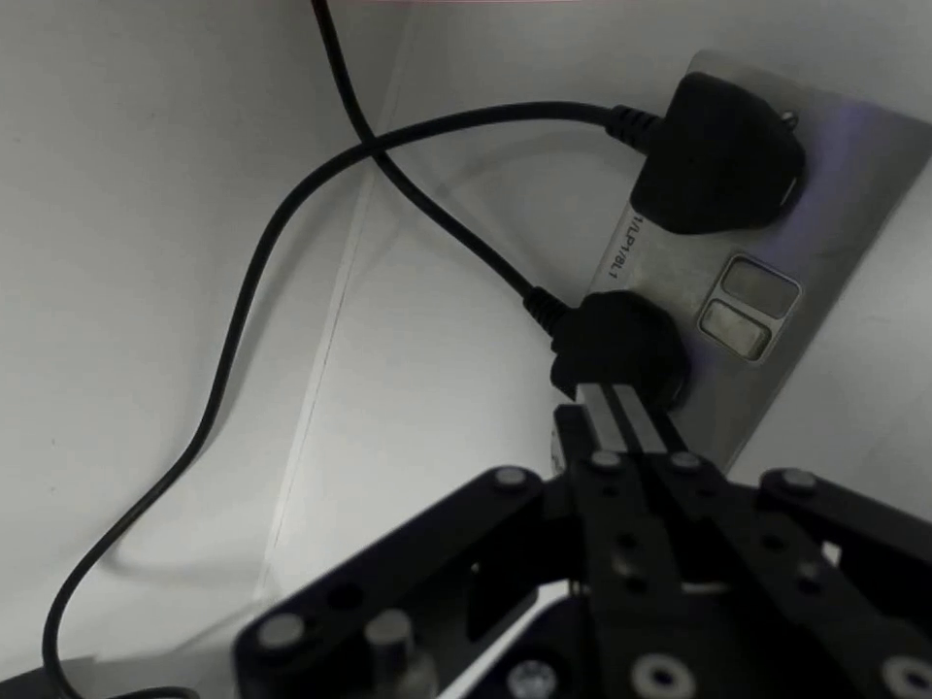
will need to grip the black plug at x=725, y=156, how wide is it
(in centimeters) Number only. 5.2
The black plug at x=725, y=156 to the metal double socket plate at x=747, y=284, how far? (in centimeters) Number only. 4.8
